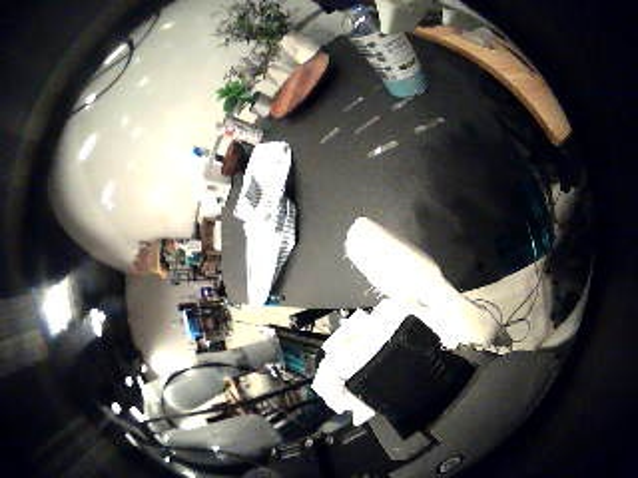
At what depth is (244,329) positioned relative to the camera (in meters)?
2.58

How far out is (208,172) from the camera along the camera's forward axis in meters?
0.70

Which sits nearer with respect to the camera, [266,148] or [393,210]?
[393,210]

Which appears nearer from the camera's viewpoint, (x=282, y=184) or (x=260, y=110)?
(x=282, y=184)

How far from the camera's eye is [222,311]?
146.51 inches

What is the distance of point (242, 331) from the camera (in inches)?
104.90

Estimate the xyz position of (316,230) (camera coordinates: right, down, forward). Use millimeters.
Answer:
(0, -11, 284)

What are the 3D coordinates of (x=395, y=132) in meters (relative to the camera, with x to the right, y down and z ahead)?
(0.118, -0.154, 0.179)

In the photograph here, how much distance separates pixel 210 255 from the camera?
1.37m

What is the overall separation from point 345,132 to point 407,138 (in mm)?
121

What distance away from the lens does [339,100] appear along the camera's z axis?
0.26 m

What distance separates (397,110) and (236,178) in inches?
30.62

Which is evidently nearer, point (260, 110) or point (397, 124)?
point (397, 124)

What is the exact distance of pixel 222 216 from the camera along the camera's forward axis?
871mm

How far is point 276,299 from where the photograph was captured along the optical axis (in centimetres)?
36.8

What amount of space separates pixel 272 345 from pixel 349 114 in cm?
73.0

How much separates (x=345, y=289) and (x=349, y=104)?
35.4 centimetres

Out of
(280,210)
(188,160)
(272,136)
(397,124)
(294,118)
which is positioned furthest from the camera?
(188,160)

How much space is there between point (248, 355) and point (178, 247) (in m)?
1.38

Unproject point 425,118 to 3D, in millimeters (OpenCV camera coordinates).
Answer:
(155, -166, 145)

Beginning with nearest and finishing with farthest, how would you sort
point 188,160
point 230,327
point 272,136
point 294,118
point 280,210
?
point 280,210 < point 294,118 < point 272,136 < point 188,160 < point 230,327

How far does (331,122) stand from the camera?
0.27 meters

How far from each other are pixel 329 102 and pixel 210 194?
76.3 cm
